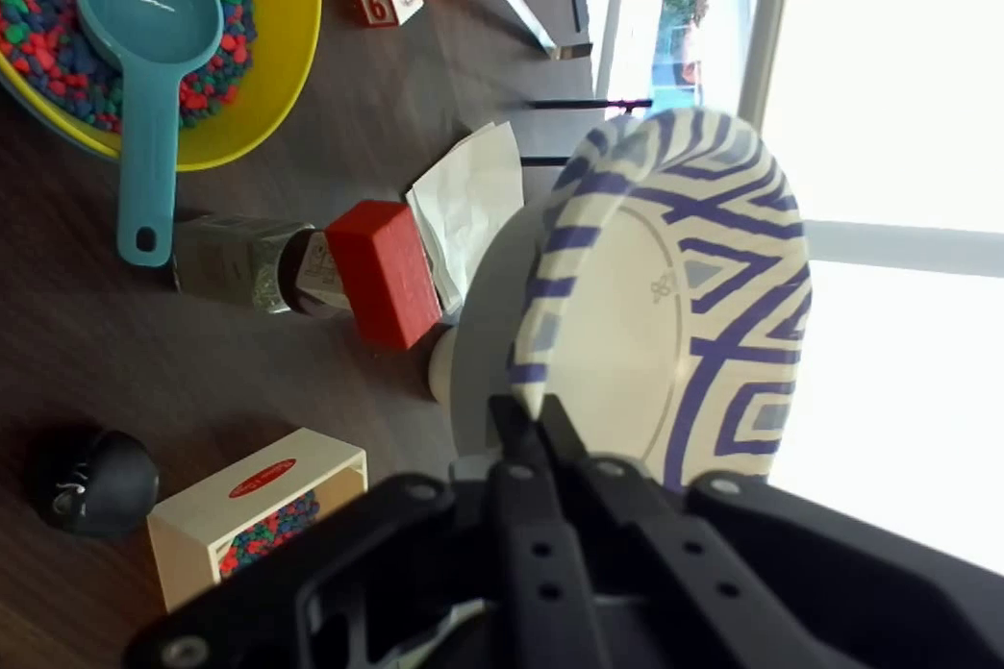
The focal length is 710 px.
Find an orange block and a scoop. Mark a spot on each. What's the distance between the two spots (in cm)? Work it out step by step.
Orange block: at (373, 234), depth ≈ 28.8 cm
Scoop: at (155, 37), depth ≈ 31.5 cm
Difference across the image ≈ 13.5 cm
Depth difference = 31.5 − 28.8 = 2.7 cm
Straight-line distance = √(difference across the image² + depth difference²) = √(13.5² + 2.7²) = 13.8 cm
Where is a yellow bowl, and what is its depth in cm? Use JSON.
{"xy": [224, 136], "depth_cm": 34.7}
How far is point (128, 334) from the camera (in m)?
0.39
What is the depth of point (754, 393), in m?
0.24
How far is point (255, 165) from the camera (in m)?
0.44
